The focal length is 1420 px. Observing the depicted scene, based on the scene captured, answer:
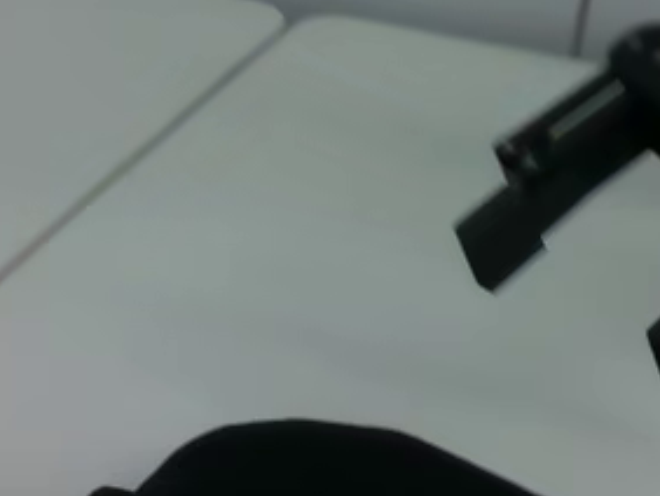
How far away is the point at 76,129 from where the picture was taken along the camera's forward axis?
690 mm

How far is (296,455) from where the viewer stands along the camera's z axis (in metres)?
0.457

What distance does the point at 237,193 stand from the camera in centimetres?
65.1

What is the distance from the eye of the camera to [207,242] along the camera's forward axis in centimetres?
60.7

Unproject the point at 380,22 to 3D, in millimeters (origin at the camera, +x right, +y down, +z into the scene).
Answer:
(31, -141, 882)

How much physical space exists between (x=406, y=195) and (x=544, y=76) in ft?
0.596

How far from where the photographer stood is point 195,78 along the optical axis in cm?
75.6

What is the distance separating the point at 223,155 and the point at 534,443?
241 millimetres

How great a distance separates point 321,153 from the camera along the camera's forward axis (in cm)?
69.3

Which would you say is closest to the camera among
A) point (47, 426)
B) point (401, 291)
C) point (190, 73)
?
point (47, 426)

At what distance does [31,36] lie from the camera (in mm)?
786

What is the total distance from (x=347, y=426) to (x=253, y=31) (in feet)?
1.314

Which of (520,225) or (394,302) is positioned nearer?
(520,225)

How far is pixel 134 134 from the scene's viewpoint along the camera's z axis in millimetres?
691

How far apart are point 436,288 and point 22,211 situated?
0.599ft

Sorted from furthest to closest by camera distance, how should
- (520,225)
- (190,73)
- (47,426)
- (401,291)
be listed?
(190,73) > (401,291) > (47,426) > (520,225)

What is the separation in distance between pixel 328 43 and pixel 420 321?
29.4cm

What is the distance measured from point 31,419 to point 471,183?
270 mm

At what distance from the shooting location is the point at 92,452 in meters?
0.478

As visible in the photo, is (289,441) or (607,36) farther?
(607,36)

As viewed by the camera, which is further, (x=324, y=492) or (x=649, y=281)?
(x=649, y=281)

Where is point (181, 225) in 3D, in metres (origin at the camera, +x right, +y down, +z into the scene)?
(-0.065, -0.010, 0.617)

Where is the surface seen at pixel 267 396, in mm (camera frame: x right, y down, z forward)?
(-22, 54, 516)
